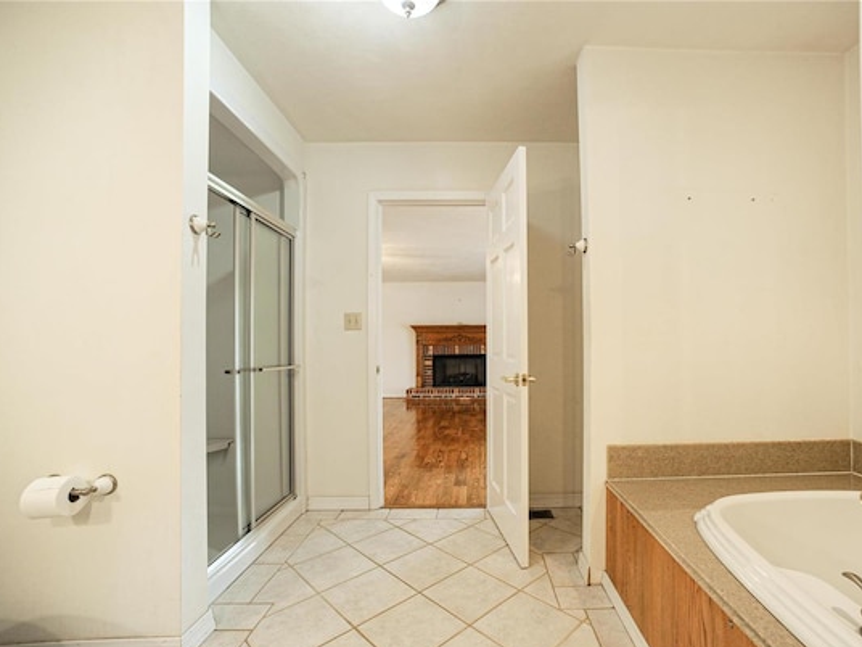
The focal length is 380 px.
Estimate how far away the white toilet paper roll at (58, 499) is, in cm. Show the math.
Opposite edges: (19, 501), (87, 500)
True size: about 19.9 cm
Apparent size = sqrt((87 - 19)^2 + (501 - 500)^2) = 68 px
Depth = focal length * true size / apparent size = 380 * 19.9 / 68 = 111.2 cm
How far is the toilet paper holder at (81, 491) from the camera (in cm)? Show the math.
Opposite edges: (48, 477), (114, 476)
True size: about 21.0 cm
Apparent size = sqrt((114 - 48)^2 + (477 - 476)^2) = 66 px
Depth = focal length * true size / apparent size = 380 * 21.0 / 66 = 120.9 cm
